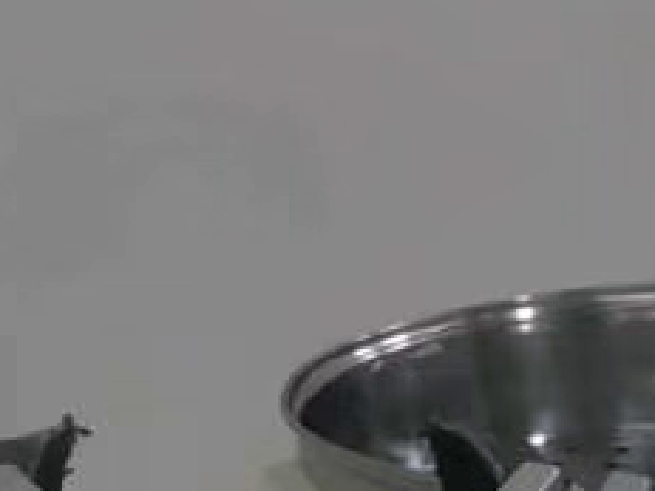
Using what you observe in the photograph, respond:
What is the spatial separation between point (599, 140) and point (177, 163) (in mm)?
319

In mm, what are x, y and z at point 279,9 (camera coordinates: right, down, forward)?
(-35, -165, 651)

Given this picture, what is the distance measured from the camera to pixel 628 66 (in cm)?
72.7

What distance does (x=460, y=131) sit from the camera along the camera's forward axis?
0.701 m

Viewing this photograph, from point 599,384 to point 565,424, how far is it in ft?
0.086

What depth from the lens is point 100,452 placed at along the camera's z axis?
2.162 ft

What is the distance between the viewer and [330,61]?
666 mm

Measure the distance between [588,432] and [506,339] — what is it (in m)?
0.059

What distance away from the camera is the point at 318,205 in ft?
2.229

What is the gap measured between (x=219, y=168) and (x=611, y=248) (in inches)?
12.17

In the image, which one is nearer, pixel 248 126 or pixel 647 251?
pixel 248 126

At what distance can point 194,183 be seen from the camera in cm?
65.1

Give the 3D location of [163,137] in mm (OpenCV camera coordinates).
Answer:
(-116, -75, 640)

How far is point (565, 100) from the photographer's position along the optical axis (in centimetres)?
71.9

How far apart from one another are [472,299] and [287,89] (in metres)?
0.212

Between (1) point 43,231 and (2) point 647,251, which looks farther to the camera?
(2) point 647,251

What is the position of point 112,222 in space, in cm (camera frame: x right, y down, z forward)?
(-15.1, -1.6, 63.9)

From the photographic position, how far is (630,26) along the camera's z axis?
72.3cm

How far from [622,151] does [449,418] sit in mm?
351

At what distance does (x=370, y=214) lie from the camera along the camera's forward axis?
0.691 meters
